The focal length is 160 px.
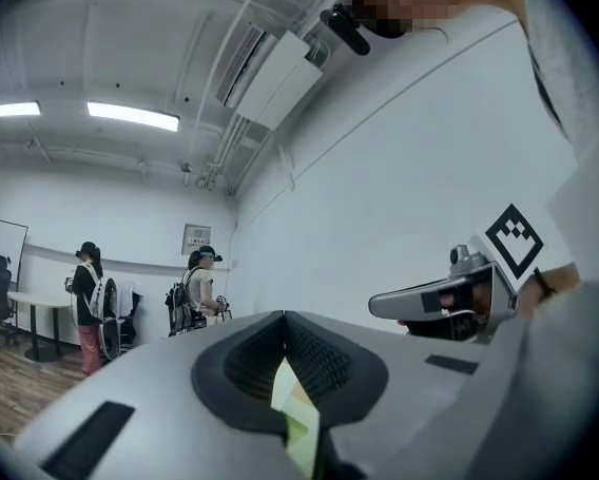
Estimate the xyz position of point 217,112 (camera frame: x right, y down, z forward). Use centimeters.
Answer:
(-114.2, -184.8, 172.7)

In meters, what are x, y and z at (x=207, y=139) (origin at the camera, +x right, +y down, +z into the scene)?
(-1.449, -1.610, 2.030)

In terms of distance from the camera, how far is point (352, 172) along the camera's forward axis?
1.099m

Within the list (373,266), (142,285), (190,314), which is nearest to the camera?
(373,266)

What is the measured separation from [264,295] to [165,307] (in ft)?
5.669

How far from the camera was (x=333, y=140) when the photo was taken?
1.271 metres

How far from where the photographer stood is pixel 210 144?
212.0 centimetres

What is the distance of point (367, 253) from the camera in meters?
0.956

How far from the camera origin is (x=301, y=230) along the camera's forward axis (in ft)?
4.800

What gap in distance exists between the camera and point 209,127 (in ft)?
5.743

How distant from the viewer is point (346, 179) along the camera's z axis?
113.8cm

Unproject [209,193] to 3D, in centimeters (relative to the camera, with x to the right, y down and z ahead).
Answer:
(-181.0, -93.8, 283.9)

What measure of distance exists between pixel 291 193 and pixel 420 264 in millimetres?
1322

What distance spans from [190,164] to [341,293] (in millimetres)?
2936

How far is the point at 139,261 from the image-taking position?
1.791m

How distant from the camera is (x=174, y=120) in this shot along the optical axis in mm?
1205

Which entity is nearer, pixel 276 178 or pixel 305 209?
pixel 305 209

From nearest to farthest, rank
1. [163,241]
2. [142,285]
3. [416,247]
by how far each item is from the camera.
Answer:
[416,247] → [142,285] → [163,241]

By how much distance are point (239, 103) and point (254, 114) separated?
20.7 centimetres

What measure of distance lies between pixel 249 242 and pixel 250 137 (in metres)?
1.637

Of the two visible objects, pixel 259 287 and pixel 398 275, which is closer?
pixel 398 275

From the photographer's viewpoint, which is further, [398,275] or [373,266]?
[373,266]

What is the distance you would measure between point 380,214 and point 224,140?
2318 millimetres
